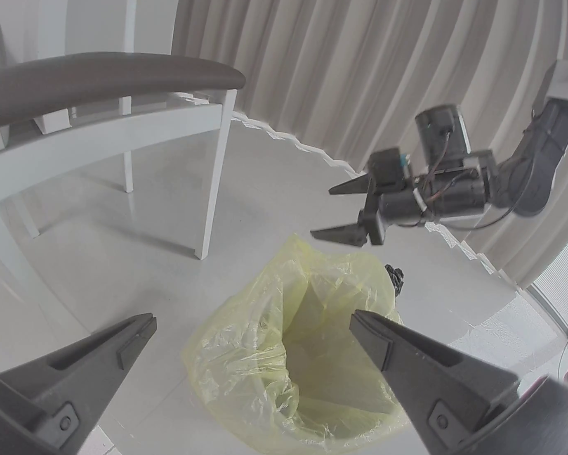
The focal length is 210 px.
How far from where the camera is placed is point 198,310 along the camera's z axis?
399 millimetres

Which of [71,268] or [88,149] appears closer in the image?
[88,149]

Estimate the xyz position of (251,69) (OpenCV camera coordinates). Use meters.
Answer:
(-0.181, -1.030, 1.184)

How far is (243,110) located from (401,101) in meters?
0.990

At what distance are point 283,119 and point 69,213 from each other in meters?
1.185

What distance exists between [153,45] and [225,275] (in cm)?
173.7

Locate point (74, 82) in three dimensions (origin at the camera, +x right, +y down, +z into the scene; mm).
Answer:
(-145, -102, 86)

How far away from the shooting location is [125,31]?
0.267 m

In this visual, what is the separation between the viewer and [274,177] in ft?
2.799

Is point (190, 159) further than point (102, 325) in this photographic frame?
Yes

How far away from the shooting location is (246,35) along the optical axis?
101.3 cm

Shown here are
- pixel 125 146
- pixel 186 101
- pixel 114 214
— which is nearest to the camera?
pixel 125 146

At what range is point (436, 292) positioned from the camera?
694 millimetres

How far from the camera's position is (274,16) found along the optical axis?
2.933ft

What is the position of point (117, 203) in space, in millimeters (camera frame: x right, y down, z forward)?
(-468, -63, 494)

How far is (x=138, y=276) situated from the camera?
0.392 meters

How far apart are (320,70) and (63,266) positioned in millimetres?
1382

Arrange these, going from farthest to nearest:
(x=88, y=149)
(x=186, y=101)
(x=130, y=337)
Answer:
(x=186, y=101), (x=88, y=149), (x=130, y=337)

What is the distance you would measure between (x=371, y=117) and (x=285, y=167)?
23.34 inches

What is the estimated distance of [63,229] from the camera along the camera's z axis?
37.3 cm

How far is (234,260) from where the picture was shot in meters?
0.514

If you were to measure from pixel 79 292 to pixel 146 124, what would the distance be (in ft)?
1.276

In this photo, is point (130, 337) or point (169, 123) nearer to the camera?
point (130, 337)
